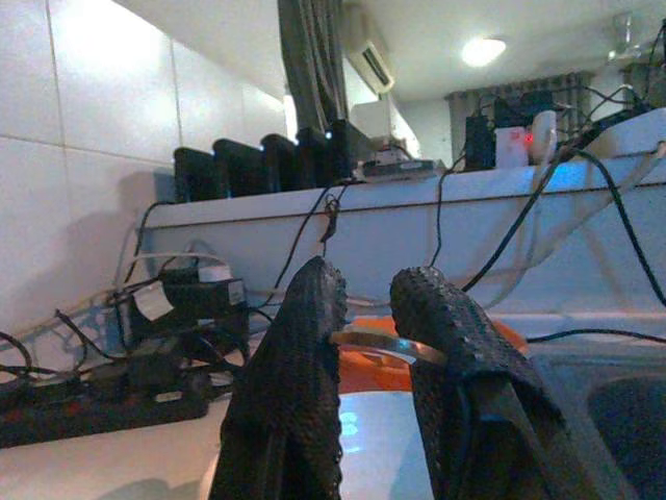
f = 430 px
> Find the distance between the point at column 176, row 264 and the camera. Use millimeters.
685 mm
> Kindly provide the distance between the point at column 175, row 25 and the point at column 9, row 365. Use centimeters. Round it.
74 cm
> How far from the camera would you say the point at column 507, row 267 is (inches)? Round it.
22 in
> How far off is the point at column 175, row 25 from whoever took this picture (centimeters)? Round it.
90 cm
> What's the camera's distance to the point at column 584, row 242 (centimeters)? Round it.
53 cm
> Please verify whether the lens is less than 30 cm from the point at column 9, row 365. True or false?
False
